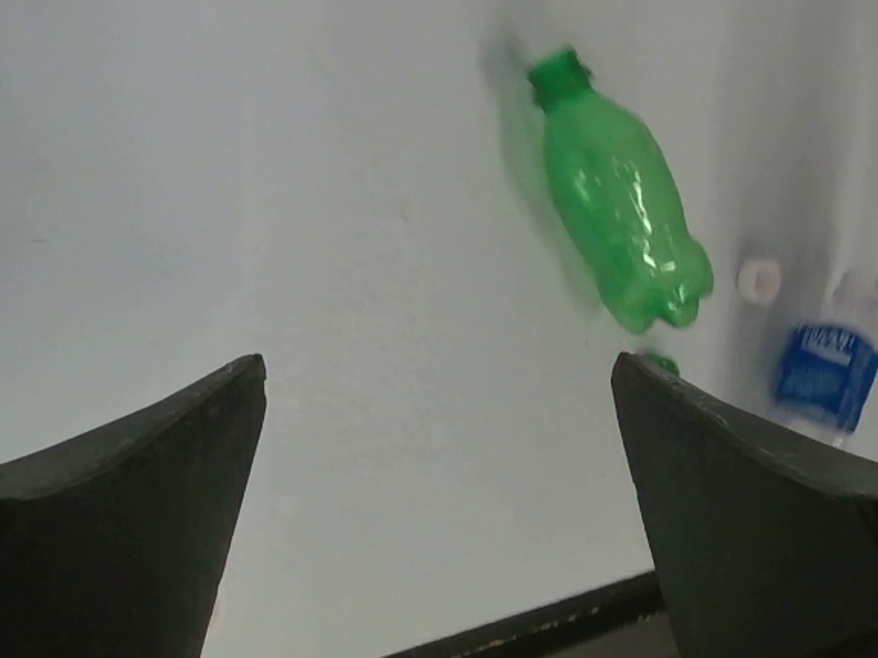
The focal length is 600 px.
In the picture, would the translucent green bottle at pixel 611,183 be moved right or left to get to the labelled bottle at pixel 831,359? right
Determine whether the labelled bottle at pixel 831,359 is down or up from the translucent green bottle at pixel 611,183 in the image. down
What depth direction, closer to the camera or farther from it, takes the white cap at pixel 761,275 to the translucent green bottle at pixel 611,183? closer
Which sideways direction, as seen in the image, moves the gripper away from the white cap at pixel 761,275? left
